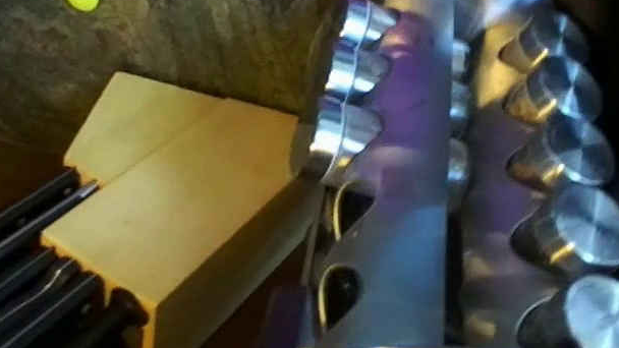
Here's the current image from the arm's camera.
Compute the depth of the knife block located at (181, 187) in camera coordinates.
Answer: around 20.8 in
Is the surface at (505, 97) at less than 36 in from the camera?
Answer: yes
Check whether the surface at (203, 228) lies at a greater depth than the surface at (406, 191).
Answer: yes
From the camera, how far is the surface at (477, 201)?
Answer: around 15.1 in
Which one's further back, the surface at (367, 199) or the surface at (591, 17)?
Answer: the surface at (591, 17)
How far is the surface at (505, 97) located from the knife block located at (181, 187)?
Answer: around 9.0 in
